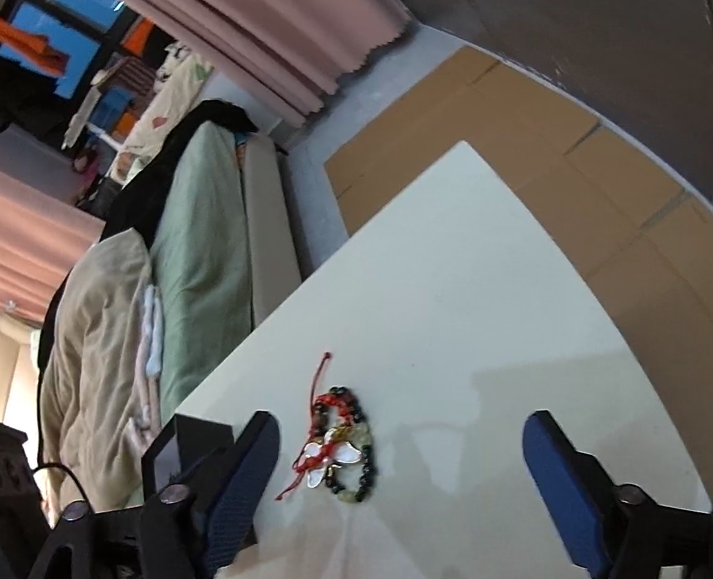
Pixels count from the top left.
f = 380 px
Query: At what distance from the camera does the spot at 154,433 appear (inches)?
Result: approx. 17.7 inches
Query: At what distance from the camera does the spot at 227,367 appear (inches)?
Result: approx. 14.5 inches
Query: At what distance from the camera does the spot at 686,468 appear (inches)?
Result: approx. 3.7 inches
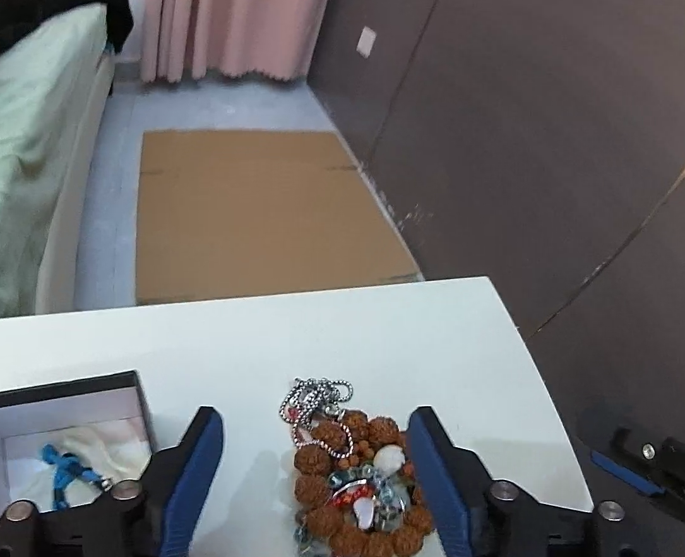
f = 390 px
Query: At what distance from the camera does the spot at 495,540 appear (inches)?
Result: approx. 2.4 inches
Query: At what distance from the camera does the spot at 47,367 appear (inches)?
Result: approx. 7.4 inches
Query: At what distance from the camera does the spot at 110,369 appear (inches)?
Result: approx. 8.0 inches
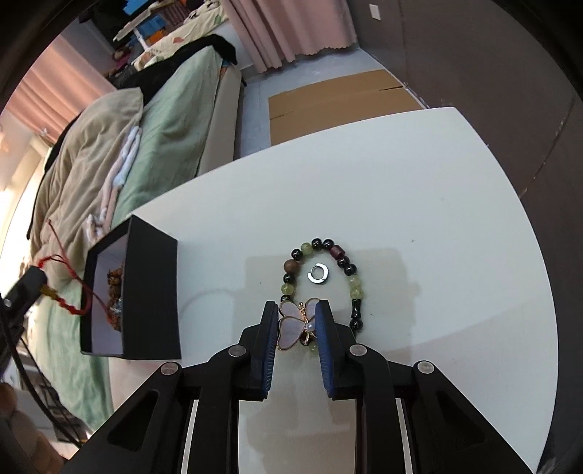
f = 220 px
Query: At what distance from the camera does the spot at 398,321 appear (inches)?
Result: approx. 4.7 inches
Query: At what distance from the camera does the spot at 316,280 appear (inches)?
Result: approx. 5.6 inches
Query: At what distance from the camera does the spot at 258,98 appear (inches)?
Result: approx. 41.8 inches
